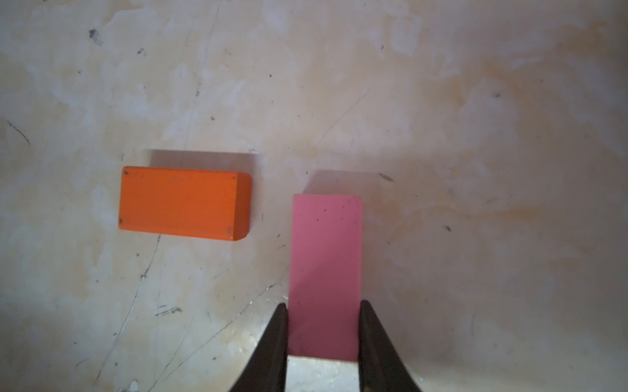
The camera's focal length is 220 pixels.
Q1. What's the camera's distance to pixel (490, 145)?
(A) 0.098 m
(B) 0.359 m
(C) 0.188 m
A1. A

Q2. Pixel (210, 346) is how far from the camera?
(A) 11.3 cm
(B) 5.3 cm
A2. A

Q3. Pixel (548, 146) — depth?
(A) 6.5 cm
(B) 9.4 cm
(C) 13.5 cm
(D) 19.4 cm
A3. B

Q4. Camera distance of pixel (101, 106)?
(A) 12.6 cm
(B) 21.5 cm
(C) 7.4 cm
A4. A

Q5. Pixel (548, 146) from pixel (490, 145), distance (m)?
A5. 0.023 m

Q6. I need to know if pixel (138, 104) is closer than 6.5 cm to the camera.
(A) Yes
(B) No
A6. B

